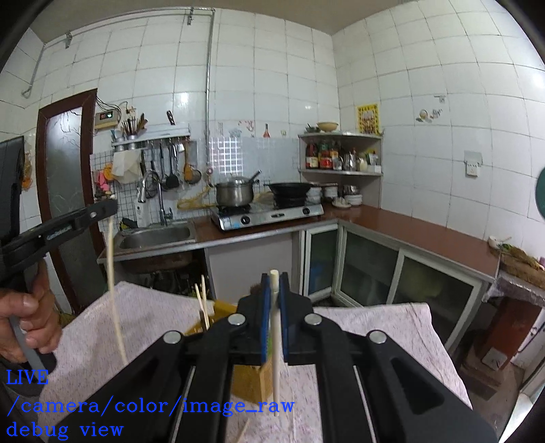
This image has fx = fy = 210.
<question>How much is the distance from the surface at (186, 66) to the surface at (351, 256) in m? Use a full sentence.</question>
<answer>Measured in 3D, the distance from the surface at (186, 66) to the surface at (351, 256) is 1.93 m.</answer>
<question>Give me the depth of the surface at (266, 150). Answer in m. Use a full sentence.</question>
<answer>Along the camera's viewing axis, the surface at (266, 150) is 1.69 m out.</answer>
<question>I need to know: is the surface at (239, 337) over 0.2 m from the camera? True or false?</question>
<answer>False</answer>
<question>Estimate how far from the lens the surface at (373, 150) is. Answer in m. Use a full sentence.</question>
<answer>Looking through the camera, the surface at (373, 150) is about 1.62 m away.</answer>
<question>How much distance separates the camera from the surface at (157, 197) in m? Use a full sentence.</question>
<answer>The range from the camera to the surface at (157, 197) is 1.36 m.</answer>
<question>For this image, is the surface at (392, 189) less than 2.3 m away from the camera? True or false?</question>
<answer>True</answer>
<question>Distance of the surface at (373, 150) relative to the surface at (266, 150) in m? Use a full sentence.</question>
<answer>The 3D distance between the surface at (266, 150) and the surface at (373, 150) comes to 0.94 m.</answer>
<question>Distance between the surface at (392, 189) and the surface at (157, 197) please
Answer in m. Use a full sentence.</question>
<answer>The direct distance between the surface at (392, 189) and the surface at (157, 197) works out to 1.87 m.</answer>
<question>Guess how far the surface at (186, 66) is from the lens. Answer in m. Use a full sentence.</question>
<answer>The z-distance from the camera to the surface at (186, 66) is 1.19 m.</answer>
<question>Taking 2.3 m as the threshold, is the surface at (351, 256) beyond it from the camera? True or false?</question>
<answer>False</answer>
